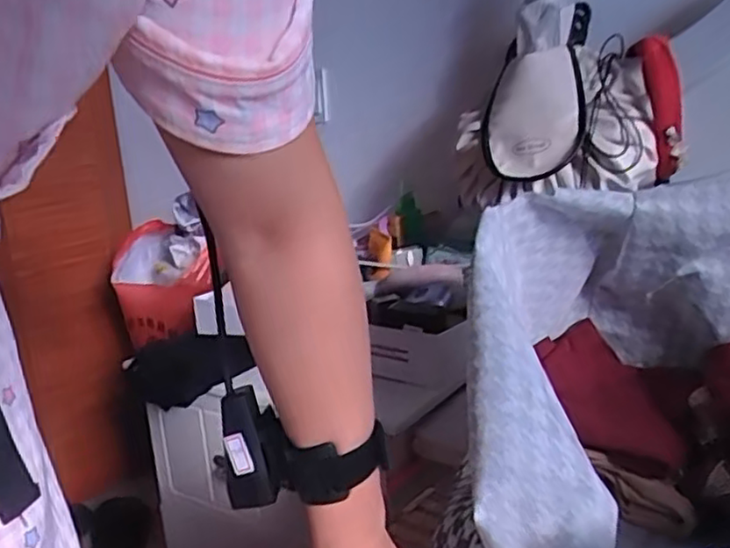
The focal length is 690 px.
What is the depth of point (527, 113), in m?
0.810
